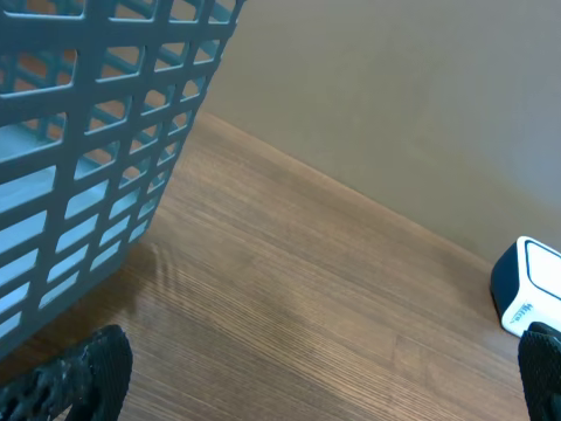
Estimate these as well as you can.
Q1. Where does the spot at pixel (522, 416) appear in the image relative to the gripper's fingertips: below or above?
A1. Below.

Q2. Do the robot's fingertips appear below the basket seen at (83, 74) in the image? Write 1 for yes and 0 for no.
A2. 1.

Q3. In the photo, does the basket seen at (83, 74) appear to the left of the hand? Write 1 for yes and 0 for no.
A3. 1

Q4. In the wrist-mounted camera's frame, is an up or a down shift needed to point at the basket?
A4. Up.

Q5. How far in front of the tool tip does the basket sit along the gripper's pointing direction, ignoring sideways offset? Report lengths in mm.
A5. About 65 mm.

